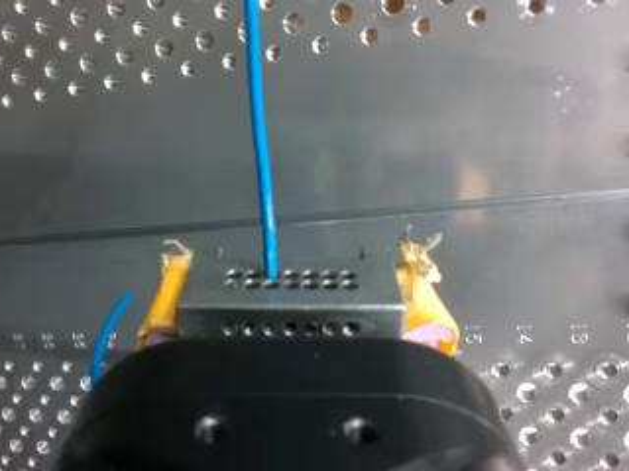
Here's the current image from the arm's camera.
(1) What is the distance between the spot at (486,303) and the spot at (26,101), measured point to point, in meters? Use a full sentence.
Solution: The spot at (486,303) and the spot at (26,101) sit about 0.237 meters from each other.
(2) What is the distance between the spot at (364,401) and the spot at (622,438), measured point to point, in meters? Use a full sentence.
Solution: The spot at (364,401) and the spot at (622,438) sit about 0.208 meters from each other.
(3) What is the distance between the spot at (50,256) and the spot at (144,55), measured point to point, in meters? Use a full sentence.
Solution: The spot at (50,256) and the spot at (144,55) sit about 0.116 meters from each other.
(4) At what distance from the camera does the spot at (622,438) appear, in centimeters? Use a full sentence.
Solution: The spot at (622,438) sits 23.9 centimeters from the camera.
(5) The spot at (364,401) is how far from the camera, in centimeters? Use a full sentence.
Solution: The range from the camera to the spot at (364,401) is 7.6 centimeters.
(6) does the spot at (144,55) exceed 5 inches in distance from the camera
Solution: Yes
